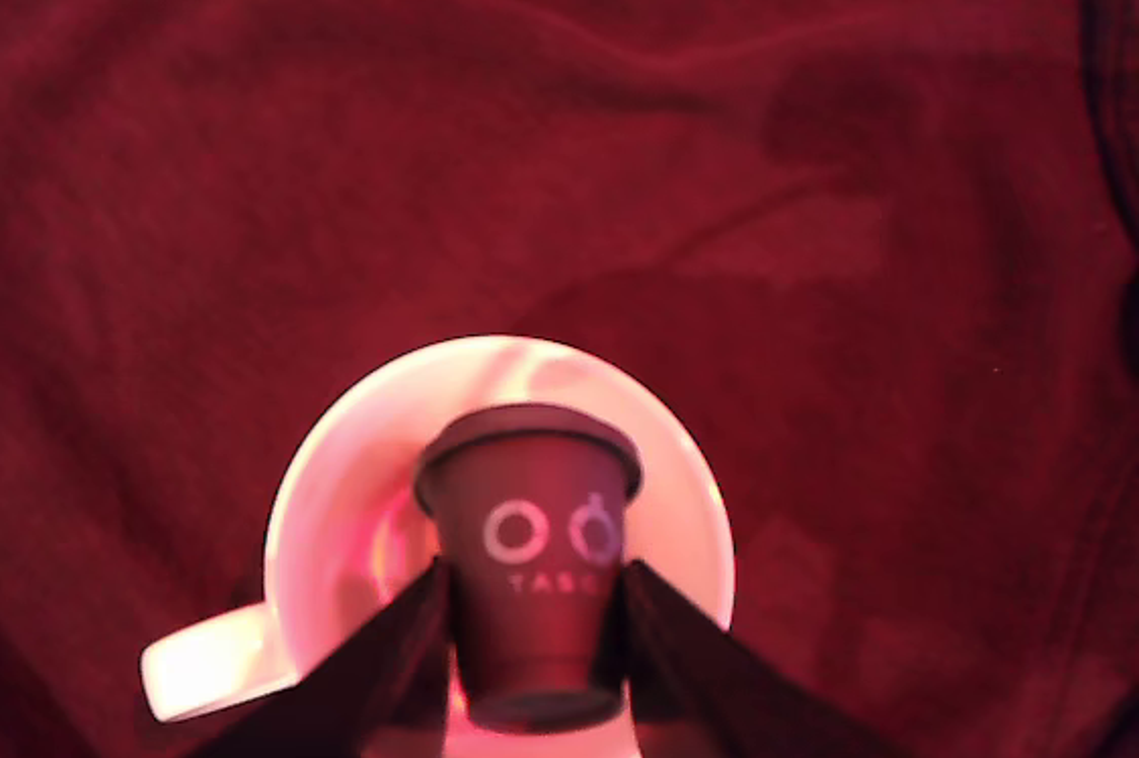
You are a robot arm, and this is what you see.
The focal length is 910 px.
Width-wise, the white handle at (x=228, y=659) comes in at 0.015 m.
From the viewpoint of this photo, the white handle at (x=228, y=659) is 0.163 m away.
